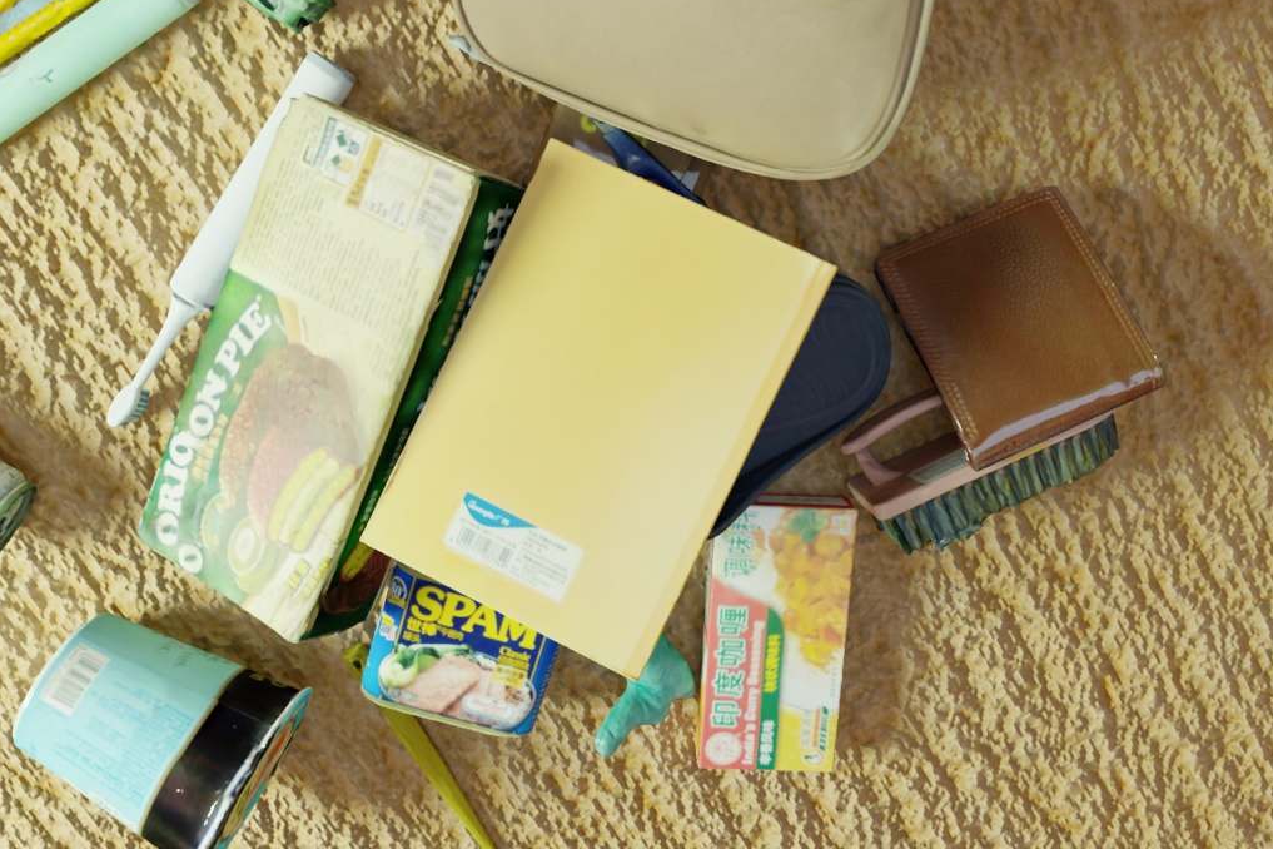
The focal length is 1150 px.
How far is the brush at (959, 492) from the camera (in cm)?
60.3
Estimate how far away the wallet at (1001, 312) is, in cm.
57.8
